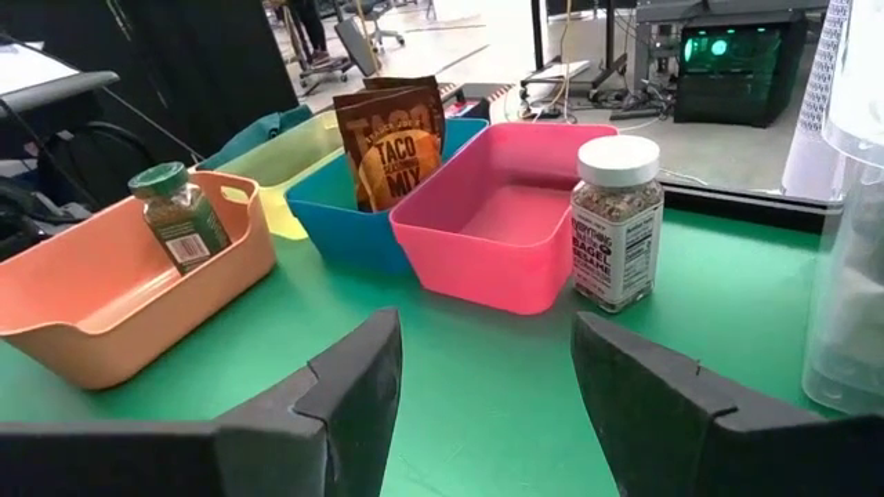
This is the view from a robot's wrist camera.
the white-lidded jar at pixel x=618, y=192 physical width (cm) ... 5.2
farther from camera (the white-lidded jar at pixel x=618, y=192 vs the pink tray at pixel x=479, y=221) ... pink tray
the white-lidded jar at pixel x=618, y=192 longest visible dimension (cm) ... 11.3
